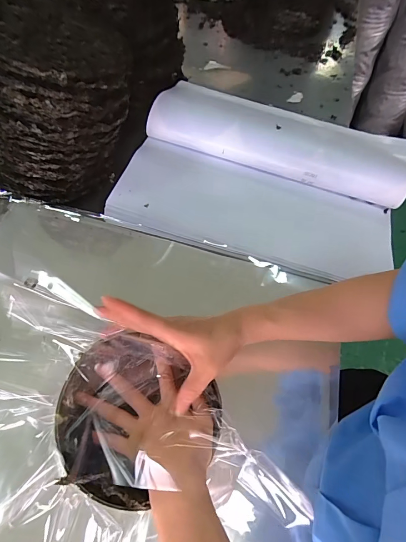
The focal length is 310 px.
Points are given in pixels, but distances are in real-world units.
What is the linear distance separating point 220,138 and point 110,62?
260mm

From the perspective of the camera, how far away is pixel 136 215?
21.02 inches

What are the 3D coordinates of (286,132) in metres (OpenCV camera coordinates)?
(0.157, -0.262, 0.639)

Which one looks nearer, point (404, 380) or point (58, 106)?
point (404, 380)

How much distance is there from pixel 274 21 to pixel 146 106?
0.55m

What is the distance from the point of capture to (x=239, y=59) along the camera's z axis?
90.3 centimetres

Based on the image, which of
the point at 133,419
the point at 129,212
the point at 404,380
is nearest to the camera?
the point at 404,380

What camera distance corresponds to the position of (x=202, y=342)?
312 mm

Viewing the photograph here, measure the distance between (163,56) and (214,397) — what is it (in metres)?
0.61

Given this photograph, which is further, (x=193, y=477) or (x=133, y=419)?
(x=133, y=419)

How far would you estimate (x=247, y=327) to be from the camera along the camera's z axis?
33.4 cm

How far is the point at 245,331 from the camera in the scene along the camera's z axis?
33.3cm

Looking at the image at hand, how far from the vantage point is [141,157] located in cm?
59.6

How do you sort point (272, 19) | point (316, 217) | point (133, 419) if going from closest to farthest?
point (133, 419)
point (316, 217)
point (272, 19)

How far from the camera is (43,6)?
443 millimetres

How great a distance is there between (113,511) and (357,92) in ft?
6.46

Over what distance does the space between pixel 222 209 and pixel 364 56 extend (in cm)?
149.8

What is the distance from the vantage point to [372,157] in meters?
0.65

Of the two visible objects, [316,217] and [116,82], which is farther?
[316,217]

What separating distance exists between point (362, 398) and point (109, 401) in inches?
14.28

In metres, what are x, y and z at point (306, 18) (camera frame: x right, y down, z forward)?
(0.287, -0.705, 0.975)

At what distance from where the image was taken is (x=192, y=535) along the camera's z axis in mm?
224

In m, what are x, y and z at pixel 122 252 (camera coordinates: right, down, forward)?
(-0.131, -0.028, 0.500)
